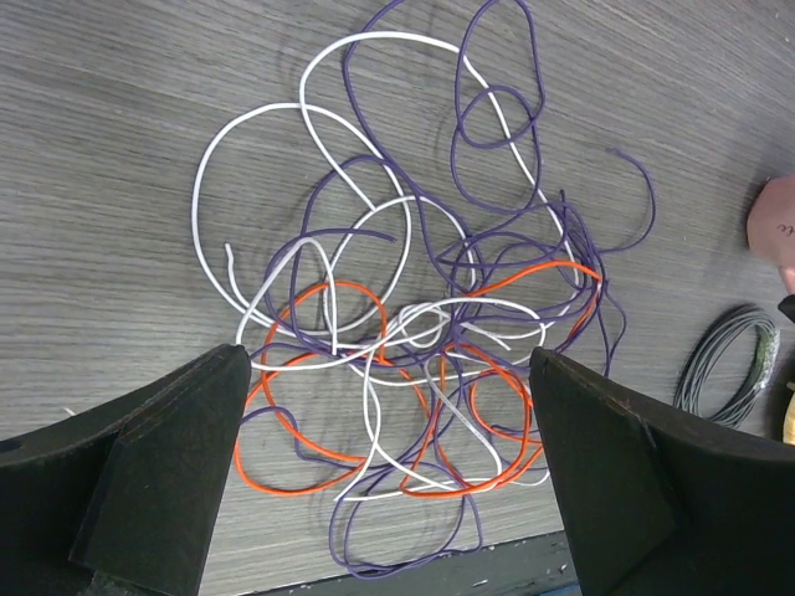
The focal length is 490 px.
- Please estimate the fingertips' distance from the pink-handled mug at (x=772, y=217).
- Distance from the claw tips to the pink-handled mug at (x=772, y=217) is estimated at 12.9 inches.
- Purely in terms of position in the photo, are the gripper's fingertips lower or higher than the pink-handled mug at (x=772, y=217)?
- In the photo, the gripper's fingertips appear lower than the pink-handled mug at (x=772, y=217).
